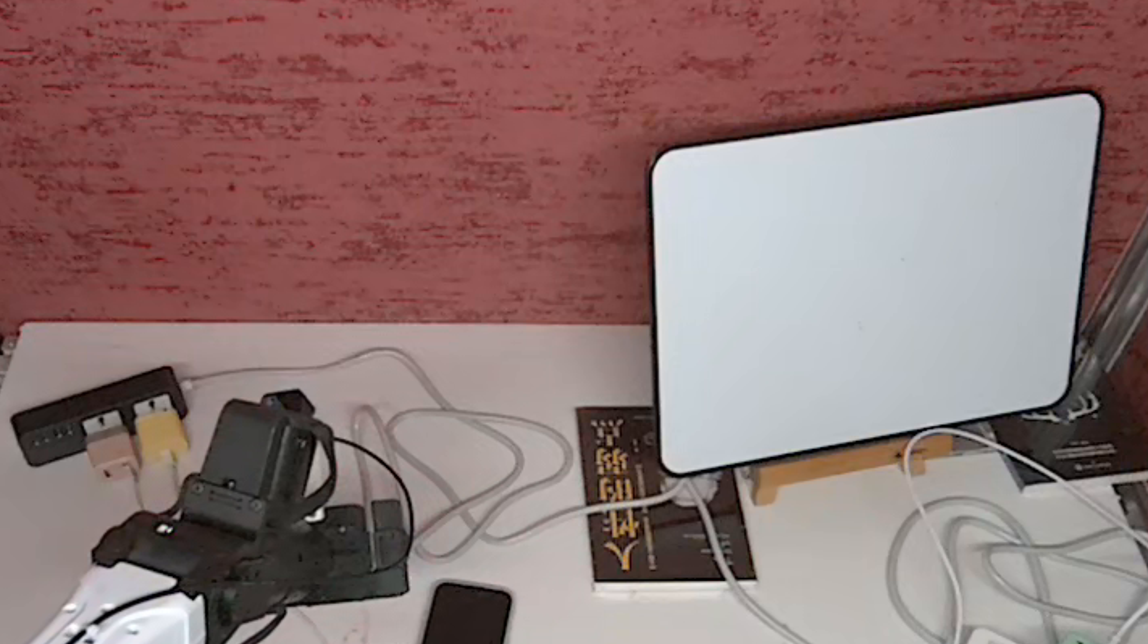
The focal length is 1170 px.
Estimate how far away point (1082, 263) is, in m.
1.069
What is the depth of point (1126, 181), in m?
1.112
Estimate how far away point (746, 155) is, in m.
0.936
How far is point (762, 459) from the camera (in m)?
1.060
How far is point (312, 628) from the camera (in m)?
1.026
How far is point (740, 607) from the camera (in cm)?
102.9
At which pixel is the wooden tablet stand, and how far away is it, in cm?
(766, 483), 108.7 cm
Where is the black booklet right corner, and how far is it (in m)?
(1090, 441), 1.142 m
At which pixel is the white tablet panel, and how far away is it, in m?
(875, 280), 1.028 m
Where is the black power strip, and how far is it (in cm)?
(54, 431), 111.5 cm
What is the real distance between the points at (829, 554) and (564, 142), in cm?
44.9
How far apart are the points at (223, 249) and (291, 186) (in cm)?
11.1
